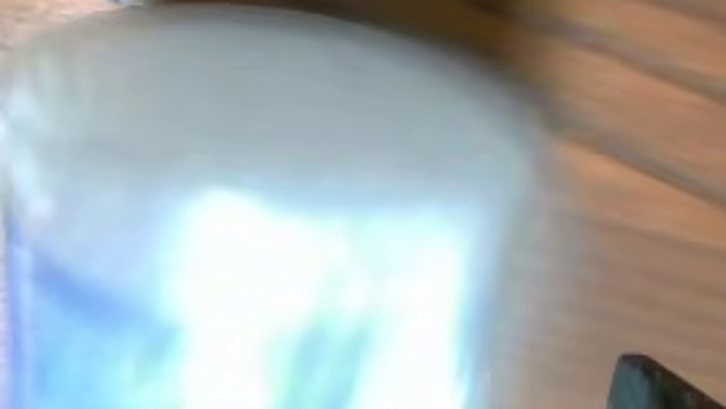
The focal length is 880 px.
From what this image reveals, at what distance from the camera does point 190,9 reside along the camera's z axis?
0.164 meters

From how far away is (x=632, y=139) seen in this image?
173 millimetres

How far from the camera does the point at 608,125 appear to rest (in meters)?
0.172

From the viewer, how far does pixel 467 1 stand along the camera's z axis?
163 mm

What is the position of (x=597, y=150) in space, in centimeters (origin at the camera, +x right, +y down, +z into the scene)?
(4.4, -1.1, 17.5)

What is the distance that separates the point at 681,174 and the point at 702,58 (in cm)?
2.3

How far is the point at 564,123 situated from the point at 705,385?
0.218ft

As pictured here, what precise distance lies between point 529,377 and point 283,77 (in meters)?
0.084

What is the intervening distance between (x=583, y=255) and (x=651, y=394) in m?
0.099

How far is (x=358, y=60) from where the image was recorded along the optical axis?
167 millimetres

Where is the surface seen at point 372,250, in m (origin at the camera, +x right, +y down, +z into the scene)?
(0.001, 0.009, 0.173)

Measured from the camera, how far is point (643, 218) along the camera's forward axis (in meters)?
0.180

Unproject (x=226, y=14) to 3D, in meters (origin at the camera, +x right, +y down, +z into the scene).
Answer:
(-0.026, -0.036, 0.164)

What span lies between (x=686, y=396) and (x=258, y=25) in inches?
4.20

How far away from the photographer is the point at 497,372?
0.196 metres

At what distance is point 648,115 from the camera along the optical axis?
0.171 m

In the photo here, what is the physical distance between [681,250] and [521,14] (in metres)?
0.058

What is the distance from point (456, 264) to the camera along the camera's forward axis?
18.1 centimetres
